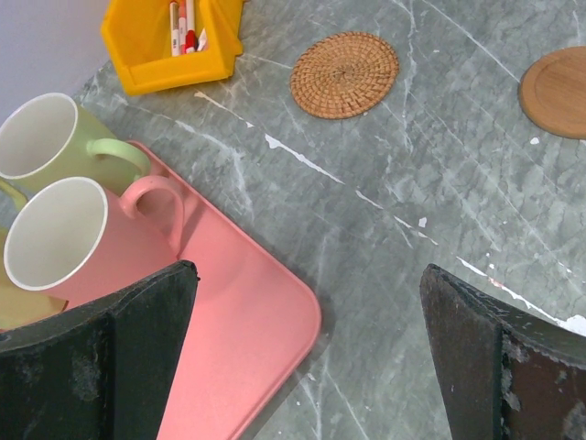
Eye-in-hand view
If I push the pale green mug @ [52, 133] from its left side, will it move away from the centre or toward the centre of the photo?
toward the centre
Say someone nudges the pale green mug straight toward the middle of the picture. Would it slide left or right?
right
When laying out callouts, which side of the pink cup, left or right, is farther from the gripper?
left
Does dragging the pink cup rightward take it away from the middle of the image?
no
